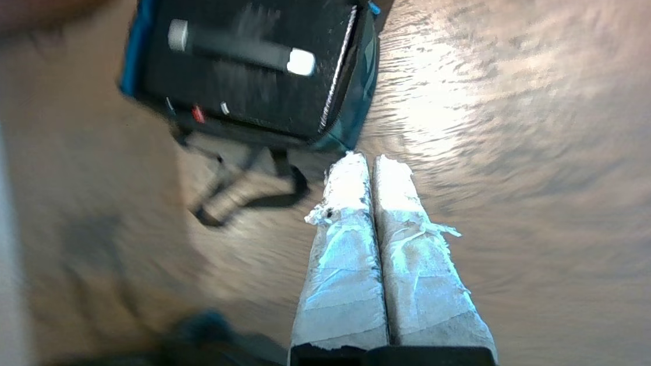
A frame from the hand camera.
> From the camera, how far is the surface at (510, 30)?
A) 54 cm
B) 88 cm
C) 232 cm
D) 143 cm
A) 54 cm
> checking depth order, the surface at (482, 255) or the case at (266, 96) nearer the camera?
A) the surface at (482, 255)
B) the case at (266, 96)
B) the case at (266, 96)
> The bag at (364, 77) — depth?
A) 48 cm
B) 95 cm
A) 48 cm
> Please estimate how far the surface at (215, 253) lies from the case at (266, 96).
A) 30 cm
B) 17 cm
A) 30 cm
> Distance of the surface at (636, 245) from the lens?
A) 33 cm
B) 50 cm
B) 50 cm
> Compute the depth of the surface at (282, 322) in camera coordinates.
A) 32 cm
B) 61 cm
B) 61 cm
